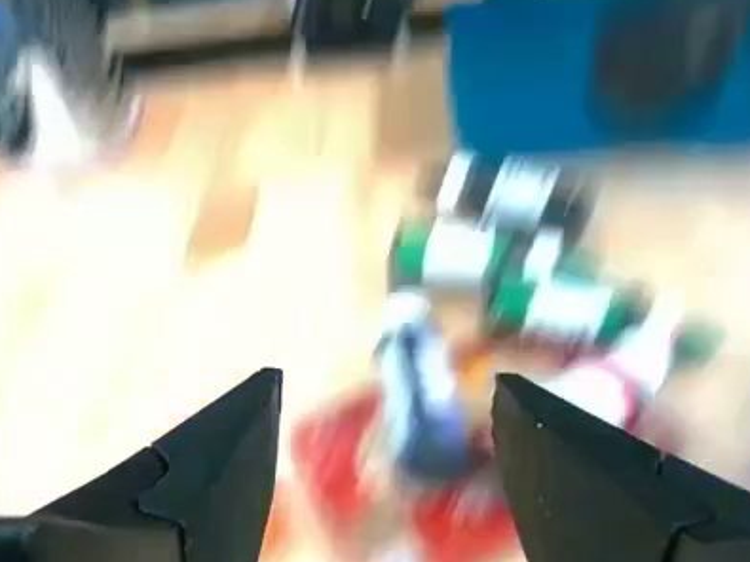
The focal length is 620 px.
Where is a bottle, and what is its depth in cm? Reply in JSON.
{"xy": [513, 192], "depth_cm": 40.3}
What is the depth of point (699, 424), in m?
0.304
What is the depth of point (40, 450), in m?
0.349
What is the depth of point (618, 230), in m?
0.408
